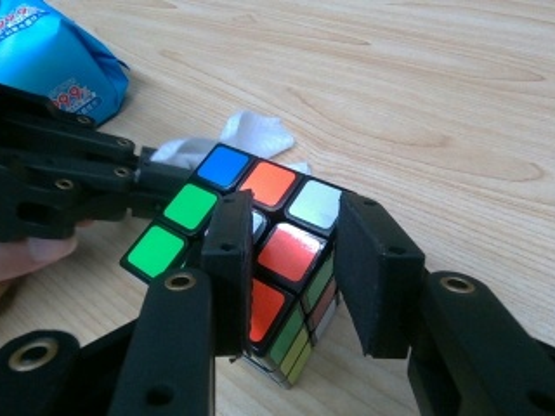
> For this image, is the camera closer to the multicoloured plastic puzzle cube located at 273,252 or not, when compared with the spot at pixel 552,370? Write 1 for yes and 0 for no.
0
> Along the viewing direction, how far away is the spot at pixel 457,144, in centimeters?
18.9 centimeters.
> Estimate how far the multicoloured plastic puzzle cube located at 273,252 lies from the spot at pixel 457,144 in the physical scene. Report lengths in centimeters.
That's roughly 13.7 centimeters.
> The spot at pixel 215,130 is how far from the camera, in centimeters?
Looks like 22.4 centimeters.
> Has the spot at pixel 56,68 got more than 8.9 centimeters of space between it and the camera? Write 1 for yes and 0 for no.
1
